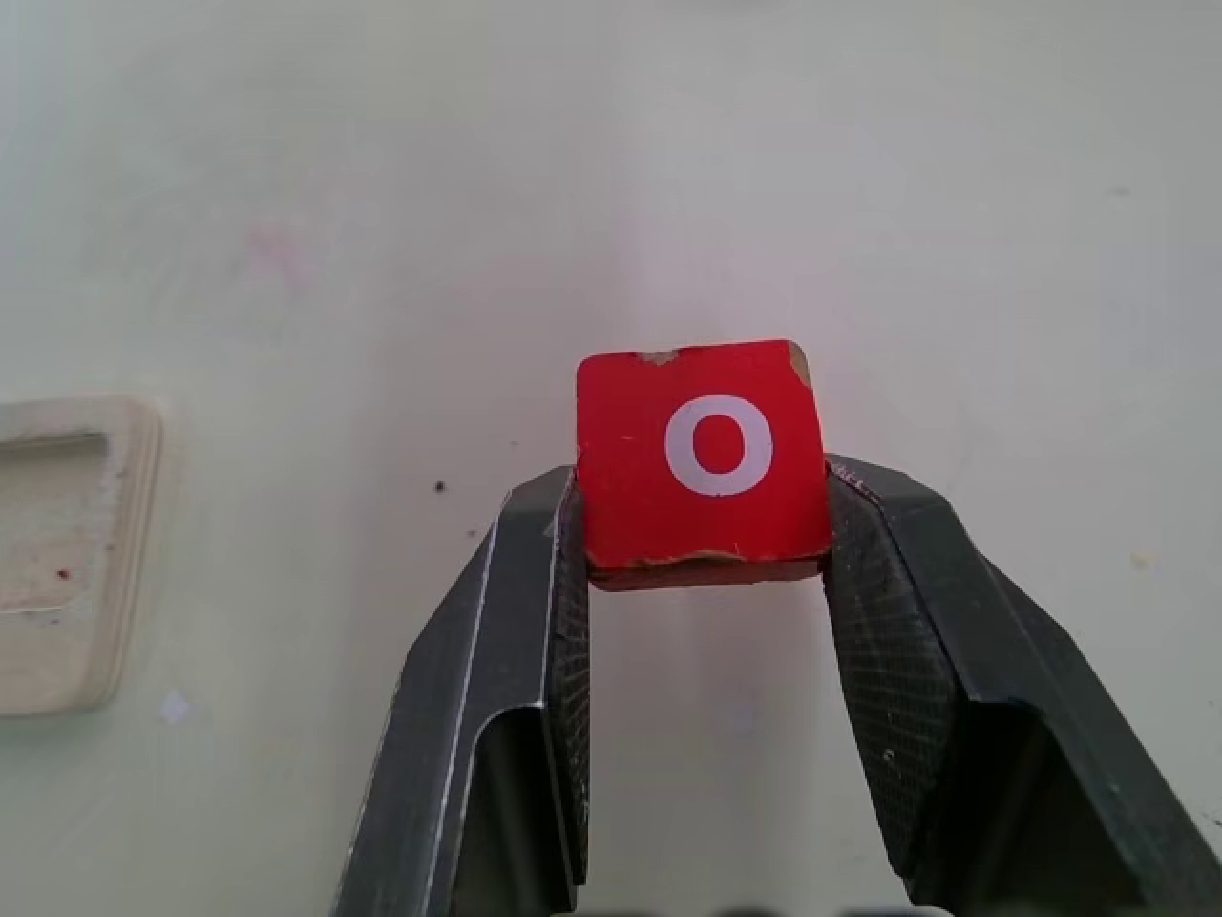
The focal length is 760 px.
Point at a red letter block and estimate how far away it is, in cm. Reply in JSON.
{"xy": [697, 438], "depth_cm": 10.0}
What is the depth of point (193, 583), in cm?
13.5
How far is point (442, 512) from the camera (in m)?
0.132
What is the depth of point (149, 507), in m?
0.140
